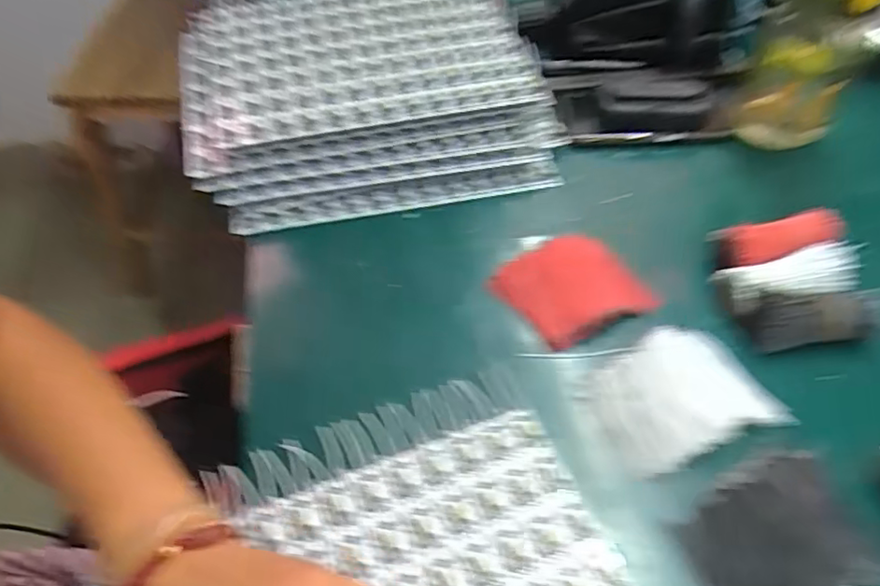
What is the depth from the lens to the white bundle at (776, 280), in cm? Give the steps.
Opposite edges: (710, 280), (857, 249)
Actual size across the line of sight ≈ 11.5 cm
Size in the image = √((857 − 710)² + (280 − 249)²) = 150 px
Focal length ≈ 610 px
Distance from the camera = focal length × actual size / size in the image = 610 × 11.5 / 150 = 46.8 cm
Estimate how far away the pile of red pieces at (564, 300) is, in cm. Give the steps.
Opposite edges: (489, 280), (659, 304)
Actual size across the line of sight ≈ 13.8 cm
Size in the image = √((659 − 489)² + (304 − 280)²) = 172 px
Distance from the camera = focal length × actual size / size in the image = 610 × 13.8 / 172 = 48.9 cm
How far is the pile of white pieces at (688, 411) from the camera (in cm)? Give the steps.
Opposite edges: (595, 428), (744, 366)
Actual size across the line of sight ≈ 11.2 cm
Size in the image = √((744 − 595)² + (428 − 366)²) = 161 px
Distance from the camera = focal length × actual size / size in the image = 610 × 11.2 / 161 = 42.4 cm
